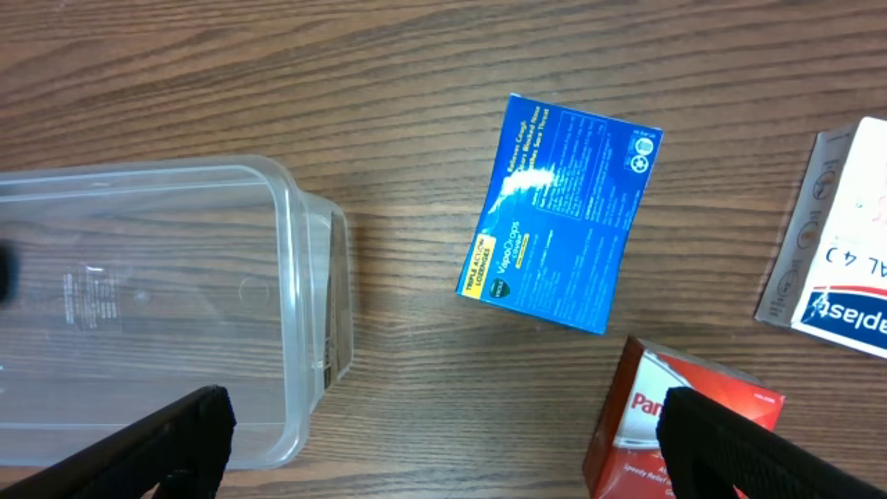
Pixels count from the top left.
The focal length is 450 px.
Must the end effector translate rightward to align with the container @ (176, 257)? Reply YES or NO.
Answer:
NO
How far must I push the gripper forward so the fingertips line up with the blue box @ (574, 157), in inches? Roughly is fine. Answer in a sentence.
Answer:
The along-axis distance from the fingertips to the blue box @ (574, 157) works out to 6 in.
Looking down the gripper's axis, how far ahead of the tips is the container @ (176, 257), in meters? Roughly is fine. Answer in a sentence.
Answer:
To be level with the container @ (176, 257), the gripper must still advance 0.20 m.
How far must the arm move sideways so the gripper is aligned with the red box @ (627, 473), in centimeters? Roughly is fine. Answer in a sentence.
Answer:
Taken left-right from the claw, the red box @ (627, 473) is located 10 cm right.
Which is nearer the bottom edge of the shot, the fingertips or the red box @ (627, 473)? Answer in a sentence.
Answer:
The red box @ (627, 473) is nearer the bottom of the shot than the fingertips.
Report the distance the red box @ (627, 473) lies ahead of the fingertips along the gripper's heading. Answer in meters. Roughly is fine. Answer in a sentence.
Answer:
The forward distance from the fingertips along the gripper's pointing direction to the red box @ (627, 473) is 0.09 m.
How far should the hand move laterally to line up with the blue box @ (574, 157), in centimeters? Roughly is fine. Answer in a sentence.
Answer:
To line the gripper up with the blue box @ (574, 157), it needs to move 7 cm right.
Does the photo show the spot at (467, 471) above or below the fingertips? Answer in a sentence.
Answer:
In the photo, the spot at (467, 471) is below the fingertips.
